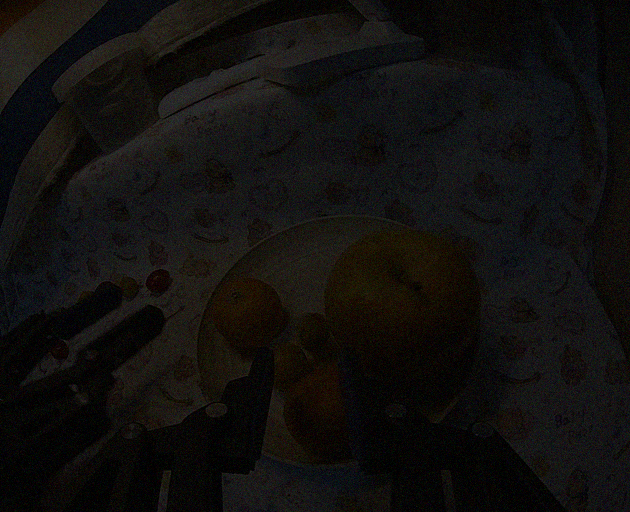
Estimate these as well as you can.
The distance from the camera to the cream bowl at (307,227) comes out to two hundred fifty-three millimetres.
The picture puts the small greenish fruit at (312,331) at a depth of one hundred seventy-three millimetres.
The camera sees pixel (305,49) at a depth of one hundred eighty-three millimetres.
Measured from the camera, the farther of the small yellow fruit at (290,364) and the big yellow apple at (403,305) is the small yellow fruit.
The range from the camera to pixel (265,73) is one hundred ninety-five millimetres.
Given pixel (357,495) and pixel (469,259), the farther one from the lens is pixel (469,259).
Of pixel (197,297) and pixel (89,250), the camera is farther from pixel (89,250).
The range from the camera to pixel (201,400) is one hundred eighty-two millimetres.
